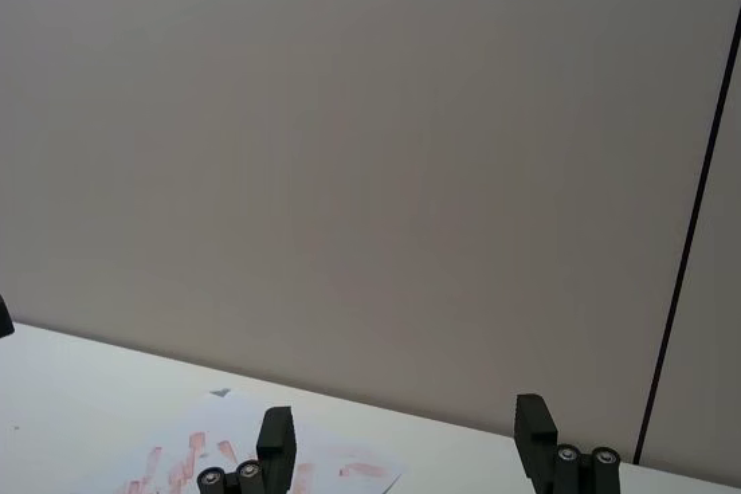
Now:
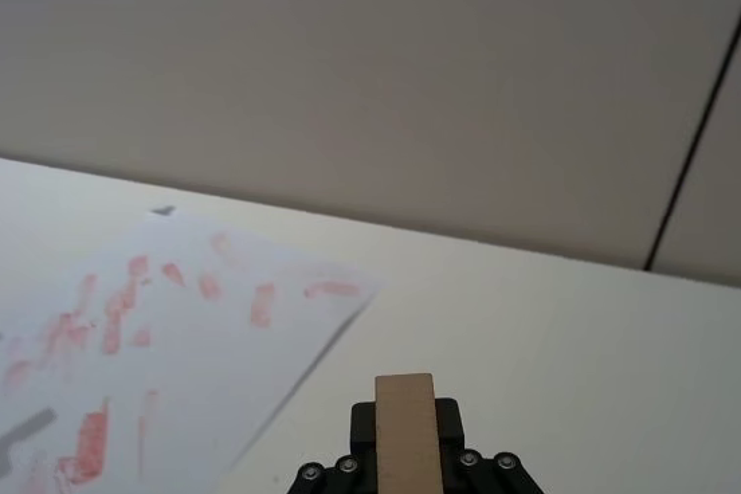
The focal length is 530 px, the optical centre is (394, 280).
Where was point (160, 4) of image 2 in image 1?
[239, 230]
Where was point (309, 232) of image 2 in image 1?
[343, 417]
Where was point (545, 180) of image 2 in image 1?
[542, 380]
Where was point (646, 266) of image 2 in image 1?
[635, 459]
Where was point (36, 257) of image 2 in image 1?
[111, 428]
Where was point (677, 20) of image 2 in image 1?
[636, 266]
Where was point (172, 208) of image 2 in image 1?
[227, 390]
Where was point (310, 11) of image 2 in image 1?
[356, 243]
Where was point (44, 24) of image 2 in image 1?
[144, 238]
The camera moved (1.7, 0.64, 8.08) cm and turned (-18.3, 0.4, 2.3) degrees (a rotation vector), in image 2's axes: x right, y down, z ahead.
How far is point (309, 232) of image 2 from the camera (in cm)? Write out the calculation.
Match in image 1: (343, 417)
Lens distortion: small
With the camera's turn undone = (343, 417) rotated by (18.3, -0.4, -2.3) degrees = (343, 247)
Disparity in x = 343 − 309 = 34 px
Pixels from centre = 343 − 394 = -51 px
Depth = (focal length × move right − pixels from centre × move ahead) ÷ disparity = (530 × 1.7 − (-51) × 8.08) ÷ 34 = (901 − (-412.08)) ÷ 34 = 1313.08 ÷ 34 = 38.6 cm
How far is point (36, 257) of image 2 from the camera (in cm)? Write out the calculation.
Match in image 1: (111, 428)
Lens distortion: small
With the camera's turn undone = (111, 428) rotated by (18.3, -0.4, -2.3) degrees = (120, 266)
Disparity in x = 120 − 36 = 84 px
Pixels from centre = 120 − 394 = -274 px
Depth = (focal length × move right − pixels from centre × move ahead) ÷ disparity = (530 × 1.7 − (-274) × 8.08) ÷ 84 = (901 − (-2213.92)) ÷ 84 = 3114.92 ÷ 84 = 37.1 cm
